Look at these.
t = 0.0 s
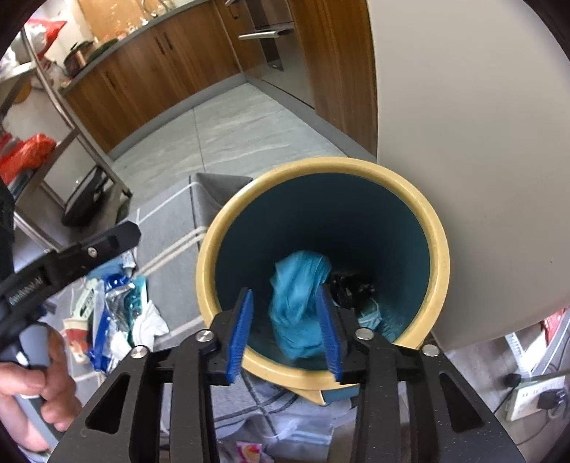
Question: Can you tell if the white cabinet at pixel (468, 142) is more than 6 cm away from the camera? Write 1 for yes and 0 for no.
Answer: 1

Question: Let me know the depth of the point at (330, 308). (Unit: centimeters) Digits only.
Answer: 10

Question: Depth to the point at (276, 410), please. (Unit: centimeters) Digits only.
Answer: 17

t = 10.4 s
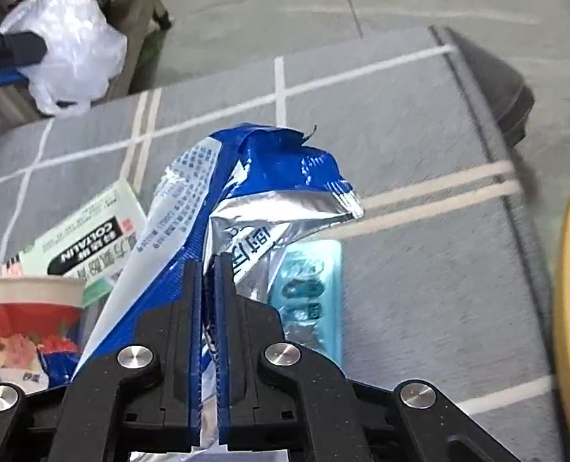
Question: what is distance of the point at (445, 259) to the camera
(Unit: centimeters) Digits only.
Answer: 22

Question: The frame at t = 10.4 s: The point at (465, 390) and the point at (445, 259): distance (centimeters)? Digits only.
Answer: 7

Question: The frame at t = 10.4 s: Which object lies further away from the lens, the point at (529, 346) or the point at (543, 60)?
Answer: point at (543, 60)

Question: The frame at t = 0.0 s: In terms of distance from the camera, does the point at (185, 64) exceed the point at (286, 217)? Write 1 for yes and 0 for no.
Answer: 1

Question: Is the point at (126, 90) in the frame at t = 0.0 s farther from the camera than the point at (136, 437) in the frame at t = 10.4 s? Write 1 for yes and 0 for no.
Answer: 1

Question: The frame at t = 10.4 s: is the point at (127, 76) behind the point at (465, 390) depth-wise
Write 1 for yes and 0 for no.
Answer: 1

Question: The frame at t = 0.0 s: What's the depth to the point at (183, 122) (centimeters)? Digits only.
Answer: 125

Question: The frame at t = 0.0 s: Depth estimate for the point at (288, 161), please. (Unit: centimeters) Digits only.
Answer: 72

